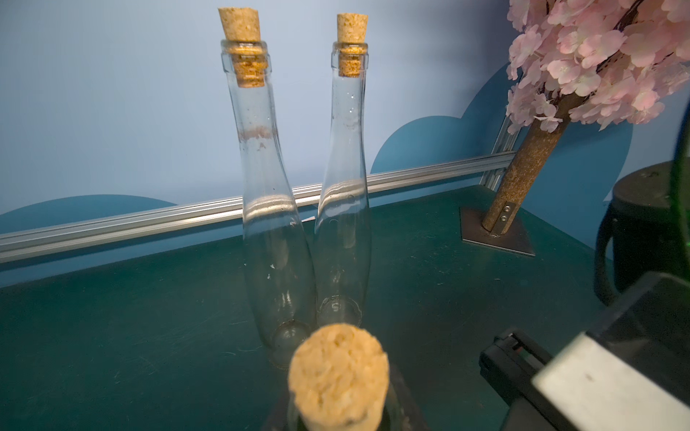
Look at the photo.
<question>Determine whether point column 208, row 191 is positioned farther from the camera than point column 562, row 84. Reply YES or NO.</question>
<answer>YES</answer>
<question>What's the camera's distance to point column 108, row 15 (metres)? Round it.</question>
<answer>0.31</answer>
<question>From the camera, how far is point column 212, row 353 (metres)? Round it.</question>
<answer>0.31</answer>
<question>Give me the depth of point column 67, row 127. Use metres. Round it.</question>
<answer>0.34</answer>
